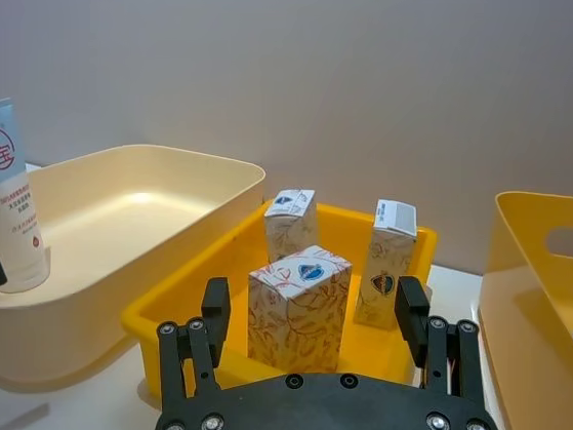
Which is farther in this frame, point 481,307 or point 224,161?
point 224,161

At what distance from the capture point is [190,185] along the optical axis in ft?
1.908

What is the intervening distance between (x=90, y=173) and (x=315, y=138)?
30.9 cm

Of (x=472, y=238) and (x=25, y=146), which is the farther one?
(x=25, y=146)

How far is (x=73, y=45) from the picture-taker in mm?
596

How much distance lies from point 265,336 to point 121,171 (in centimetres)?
42.1

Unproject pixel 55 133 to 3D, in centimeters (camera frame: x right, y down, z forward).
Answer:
(-40.1, -14.1, 69.5)

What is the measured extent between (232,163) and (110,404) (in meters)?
0.328

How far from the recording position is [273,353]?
0.260 meters

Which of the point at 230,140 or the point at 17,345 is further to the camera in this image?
the point at 230,140

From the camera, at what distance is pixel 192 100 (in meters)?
0.538

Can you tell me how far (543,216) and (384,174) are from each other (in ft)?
0.533

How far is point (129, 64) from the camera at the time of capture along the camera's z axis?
0.561 meters

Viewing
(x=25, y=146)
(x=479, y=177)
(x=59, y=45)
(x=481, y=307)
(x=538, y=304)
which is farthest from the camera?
(x=25, y=146)

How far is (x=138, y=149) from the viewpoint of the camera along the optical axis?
1.937ft

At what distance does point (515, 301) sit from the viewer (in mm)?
277

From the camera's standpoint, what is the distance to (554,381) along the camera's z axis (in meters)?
0.209

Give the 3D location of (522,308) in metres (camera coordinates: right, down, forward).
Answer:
(0.155, 0.061, 0.262)

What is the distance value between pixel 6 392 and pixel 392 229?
0.307 m

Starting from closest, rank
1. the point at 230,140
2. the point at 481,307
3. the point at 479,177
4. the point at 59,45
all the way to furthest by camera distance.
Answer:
the point at 481,307, the point at 479,177, the point at 230,140, the point at 59,45

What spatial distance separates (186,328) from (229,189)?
0.413 meters

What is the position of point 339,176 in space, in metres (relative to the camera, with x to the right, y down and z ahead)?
(0.064, -0.047, 0.486)

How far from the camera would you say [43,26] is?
607 mm
